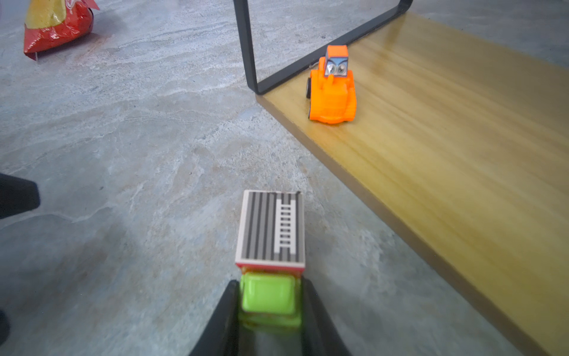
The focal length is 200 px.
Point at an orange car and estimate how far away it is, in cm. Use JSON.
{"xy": [332, 92], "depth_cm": 12.2}
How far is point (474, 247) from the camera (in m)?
0.095
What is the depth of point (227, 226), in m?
0.119
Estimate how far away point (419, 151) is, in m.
0.125
